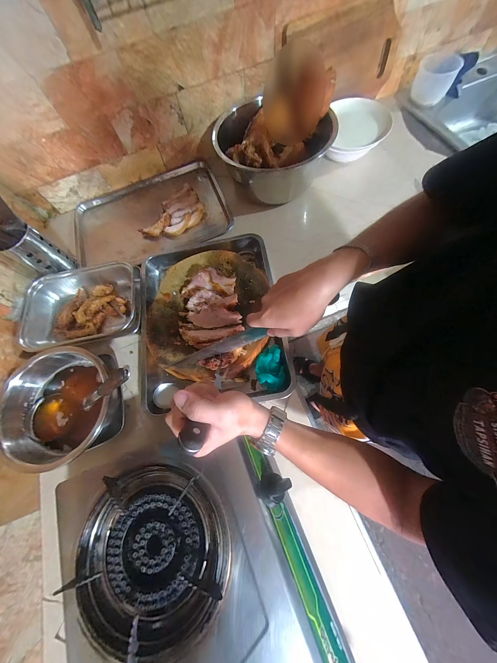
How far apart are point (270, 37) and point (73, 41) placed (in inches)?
18.30

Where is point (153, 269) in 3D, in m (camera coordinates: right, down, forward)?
(-0.271, -0.177, 0.635)

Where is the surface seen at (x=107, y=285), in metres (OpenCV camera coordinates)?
(-0.394, -0.130, 0.624)

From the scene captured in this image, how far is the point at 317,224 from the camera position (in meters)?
0.645

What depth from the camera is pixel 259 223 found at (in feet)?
2.205

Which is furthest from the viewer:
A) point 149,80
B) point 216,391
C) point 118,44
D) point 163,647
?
point 149,80

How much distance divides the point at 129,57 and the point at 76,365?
74.2cm

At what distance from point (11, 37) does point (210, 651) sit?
1.131 m

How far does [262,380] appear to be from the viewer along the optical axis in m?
0.479

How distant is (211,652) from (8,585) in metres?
0.368

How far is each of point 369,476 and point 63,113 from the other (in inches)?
39.79

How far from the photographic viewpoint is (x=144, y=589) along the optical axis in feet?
1.103

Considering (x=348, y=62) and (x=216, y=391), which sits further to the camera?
(x=348, y=62)

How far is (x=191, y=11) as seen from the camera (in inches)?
19.81

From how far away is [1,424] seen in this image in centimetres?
39.7

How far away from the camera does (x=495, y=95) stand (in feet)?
2.604

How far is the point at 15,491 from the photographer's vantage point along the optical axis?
441 mm

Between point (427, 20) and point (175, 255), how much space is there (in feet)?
3.106

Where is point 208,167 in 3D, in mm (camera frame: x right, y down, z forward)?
(-138, -562, 765)

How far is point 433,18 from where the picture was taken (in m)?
0.614

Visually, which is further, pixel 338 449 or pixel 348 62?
pixel 348 62

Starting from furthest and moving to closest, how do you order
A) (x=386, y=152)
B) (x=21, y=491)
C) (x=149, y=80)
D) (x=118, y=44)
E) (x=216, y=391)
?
1. (x=386, y=152)
2. (x=149, y=80)
3. (x=118, y=44)
4. (x=21, y=491)
5. (x=216, y=391)

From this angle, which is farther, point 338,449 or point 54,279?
point 54,279
